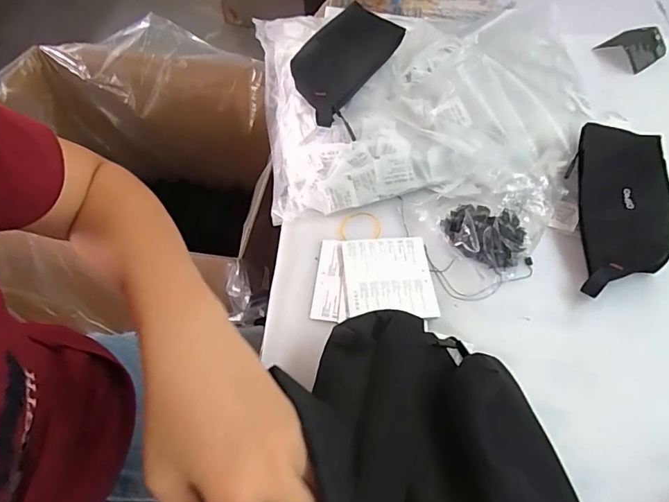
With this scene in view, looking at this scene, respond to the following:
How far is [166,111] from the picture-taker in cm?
104.0

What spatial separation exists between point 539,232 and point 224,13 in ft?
6.513

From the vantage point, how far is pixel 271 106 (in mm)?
644

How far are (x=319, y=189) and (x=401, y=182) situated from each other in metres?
0.095

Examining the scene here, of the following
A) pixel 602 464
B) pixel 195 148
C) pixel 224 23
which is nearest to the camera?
pixel 602 464

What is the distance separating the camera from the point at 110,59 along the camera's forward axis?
3.268 ft

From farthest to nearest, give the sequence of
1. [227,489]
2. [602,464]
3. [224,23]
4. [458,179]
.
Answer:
[224,23] > [458,179] > [602,464] > [227,489]

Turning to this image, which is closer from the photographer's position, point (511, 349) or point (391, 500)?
point (391, 500)

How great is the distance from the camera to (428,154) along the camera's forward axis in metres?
0.537

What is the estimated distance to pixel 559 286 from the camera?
503 mm

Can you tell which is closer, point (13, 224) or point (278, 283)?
point (13, 224)

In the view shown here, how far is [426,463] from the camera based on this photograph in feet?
1.214

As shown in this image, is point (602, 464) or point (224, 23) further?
point (224, 23)

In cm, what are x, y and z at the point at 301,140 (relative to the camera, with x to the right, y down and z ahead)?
(-4.1, -13.7, 56.4)

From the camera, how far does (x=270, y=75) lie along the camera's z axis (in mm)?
670

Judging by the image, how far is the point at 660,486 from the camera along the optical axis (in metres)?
0.405

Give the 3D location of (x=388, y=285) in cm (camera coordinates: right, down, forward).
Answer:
(5.7, 3.6, 49.1)

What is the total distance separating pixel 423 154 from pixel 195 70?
2.212 ft

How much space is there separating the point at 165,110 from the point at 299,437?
3.183 feet

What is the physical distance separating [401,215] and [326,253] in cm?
10.1

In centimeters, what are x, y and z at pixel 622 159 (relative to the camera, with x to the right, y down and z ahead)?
(33.6, -10.7, 53.9)

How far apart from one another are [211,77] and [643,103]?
903 millimetres

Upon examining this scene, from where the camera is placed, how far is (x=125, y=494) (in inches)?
12.50
